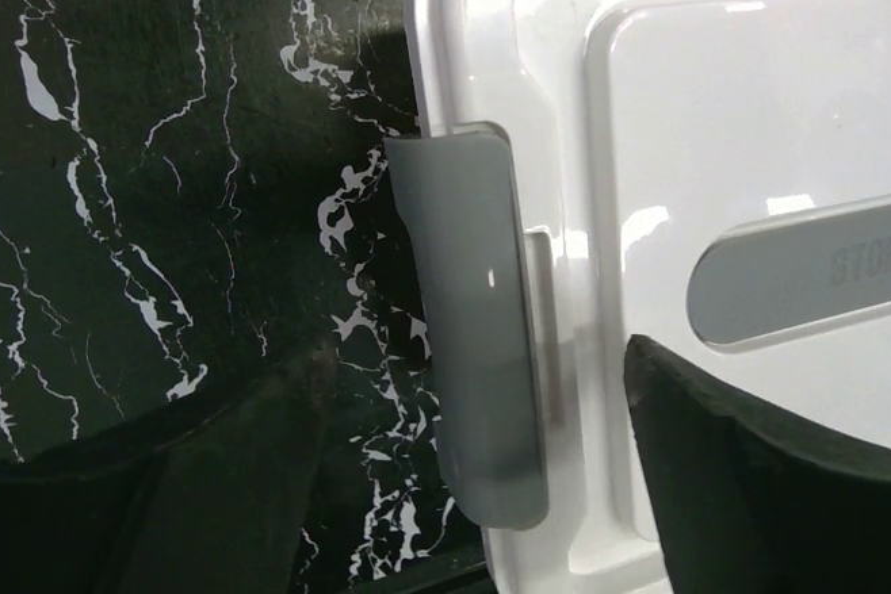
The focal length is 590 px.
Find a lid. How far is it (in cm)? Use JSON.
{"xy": [773, 112], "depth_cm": 15.2}
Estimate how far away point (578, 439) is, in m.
0.16
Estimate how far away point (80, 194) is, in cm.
24.3
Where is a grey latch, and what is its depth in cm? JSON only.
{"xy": [451, 171], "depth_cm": 13.0}
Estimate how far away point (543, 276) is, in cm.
14.4
